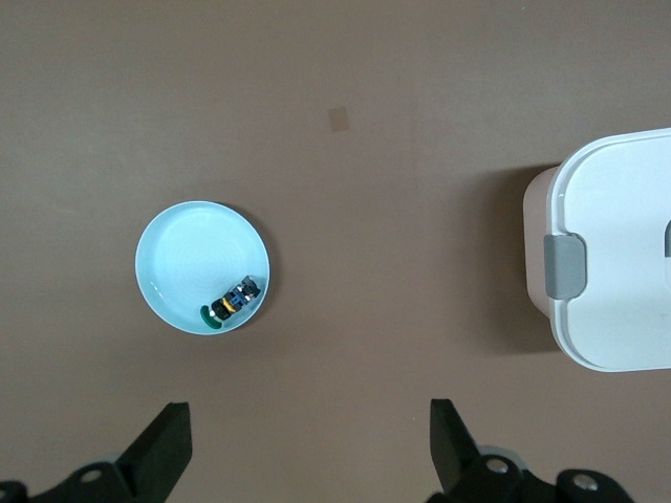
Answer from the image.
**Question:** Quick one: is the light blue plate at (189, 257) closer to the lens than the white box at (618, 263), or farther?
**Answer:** farther

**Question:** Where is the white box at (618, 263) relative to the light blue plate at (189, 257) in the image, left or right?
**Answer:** right

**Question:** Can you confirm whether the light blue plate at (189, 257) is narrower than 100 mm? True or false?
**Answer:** false

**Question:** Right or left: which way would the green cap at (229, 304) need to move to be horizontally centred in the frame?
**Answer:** right

